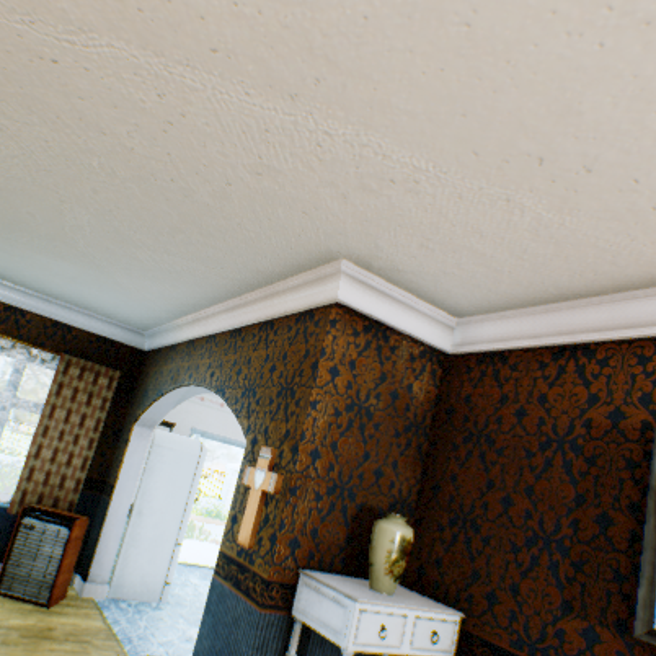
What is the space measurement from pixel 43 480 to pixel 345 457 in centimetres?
421

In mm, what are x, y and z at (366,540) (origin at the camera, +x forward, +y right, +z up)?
(3331, 238, -1388)

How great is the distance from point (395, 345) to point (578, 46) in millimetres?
2260

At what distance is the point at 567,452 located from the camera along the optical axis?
9.69 feet

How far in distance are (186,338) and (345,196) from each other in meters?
3.28

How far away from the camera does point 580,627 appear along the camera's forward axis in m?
2.56

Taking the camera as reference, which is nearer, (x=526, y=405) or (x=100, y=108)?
(x=100, y=108)

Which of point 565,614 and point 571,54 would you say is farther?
point 565,614

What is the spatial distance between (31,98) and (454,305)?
2.66 metres

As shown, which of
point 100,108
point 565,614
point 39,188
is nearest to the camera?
point 100,108

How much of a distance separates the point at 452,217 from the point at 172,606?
5840 millimetres

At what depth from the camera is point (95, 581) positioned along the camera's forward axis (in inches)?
220

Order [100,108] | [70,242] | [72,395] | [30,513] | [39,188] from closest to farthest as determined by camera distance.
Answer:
[100,108], [39,188], [70,242], [30,513], [72,395]

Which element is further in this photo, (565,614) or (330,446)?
(330,446)

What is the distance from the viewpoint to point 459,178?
89.9 inches

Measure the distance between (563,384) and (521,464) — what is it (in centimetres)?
52

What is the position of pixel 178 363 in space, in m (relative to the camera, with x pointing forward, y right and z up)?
(5.43, -1.61, -0.39)

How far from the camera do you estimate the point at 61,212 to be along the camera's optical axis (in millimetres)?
3476

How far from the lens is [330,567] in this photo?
3.15 m

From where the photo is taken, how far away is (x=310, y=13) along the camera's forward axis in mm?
1657

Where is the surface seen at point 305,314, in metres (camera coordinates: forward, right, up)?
(3.62, -0.17, 0.08)

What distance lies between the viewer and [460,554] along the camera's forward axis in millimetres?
3202

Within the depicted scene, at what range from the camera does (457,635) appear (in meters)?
3.01
